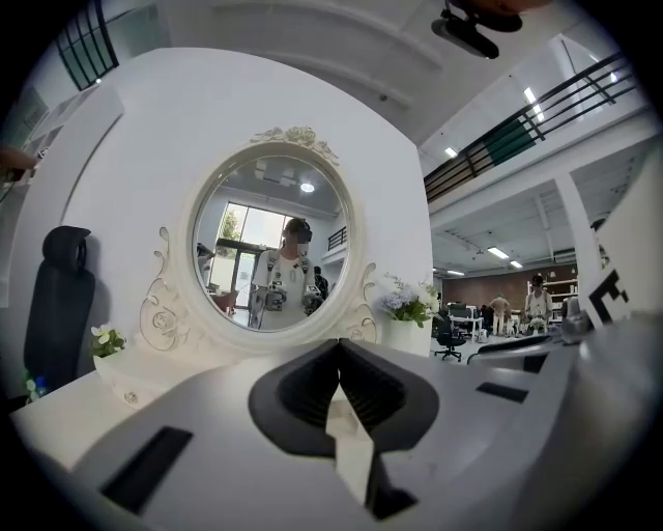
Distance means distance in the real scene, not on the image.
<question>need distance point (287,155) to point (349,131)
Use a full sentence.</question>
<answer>A string stretched from point (287,155) to point (349,131) would measure 32.4 cm.</answer>
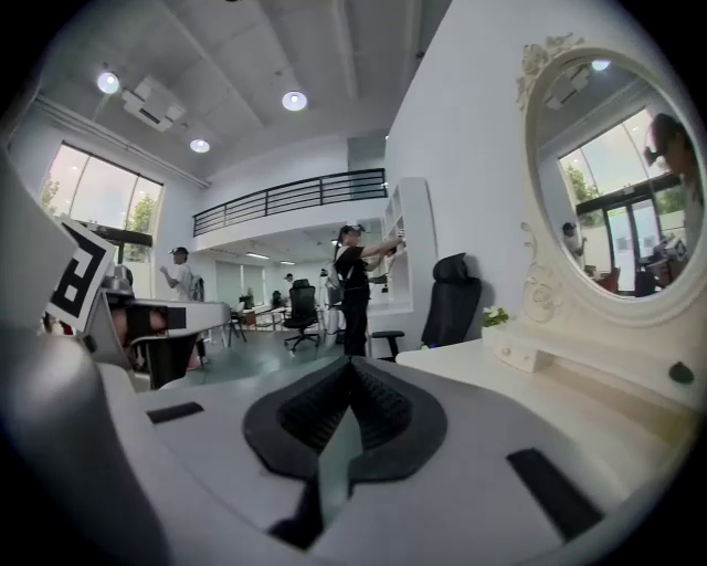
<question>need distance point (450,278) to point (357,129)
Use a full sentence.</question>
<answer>A string stretched from point (450,278) to point (357,129) would measure 463.9 cm.</answer>
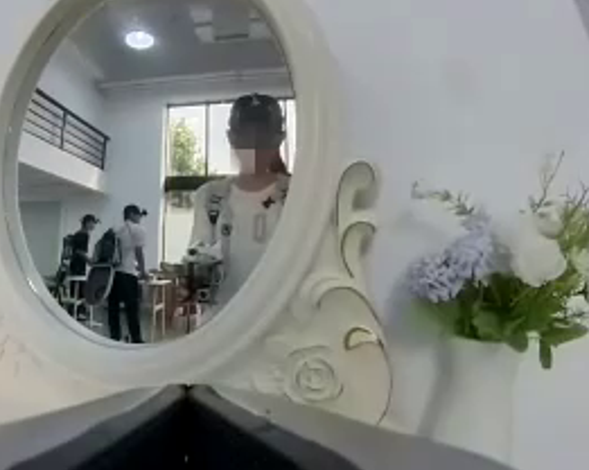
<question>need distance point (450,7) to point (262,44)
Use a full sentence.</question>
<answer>A string stretched from point (450,7) to point (262,44) would measure 25.5 cm.</answer>
